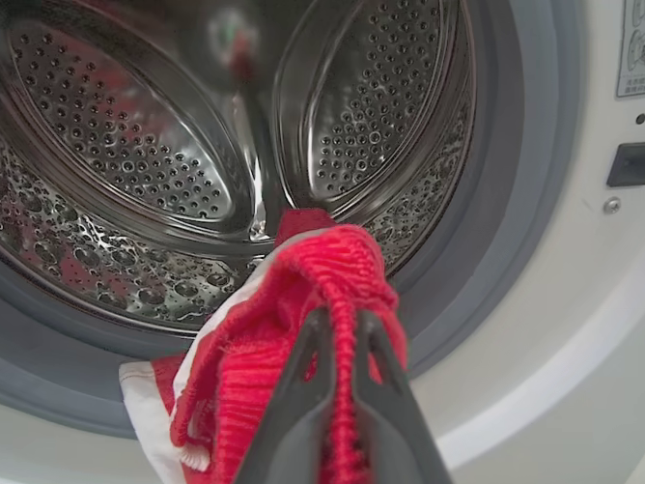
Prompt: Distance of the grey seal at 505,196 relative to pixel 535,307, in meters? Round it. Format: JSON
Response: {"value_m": 0.08}

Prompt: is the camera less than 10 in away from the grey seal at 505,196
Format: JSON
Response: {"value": true}

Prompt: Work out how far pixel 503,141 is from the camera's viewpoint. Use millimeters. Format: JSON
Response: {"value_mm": 197}

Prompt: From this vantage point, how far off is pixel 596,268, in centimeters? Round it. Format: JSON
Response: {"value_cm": 23}

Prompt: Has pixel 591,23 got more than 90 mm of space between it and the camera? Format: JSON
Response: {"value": true}

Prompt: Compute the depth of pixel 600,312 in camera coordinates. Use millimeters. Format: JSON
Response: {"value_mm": 240}

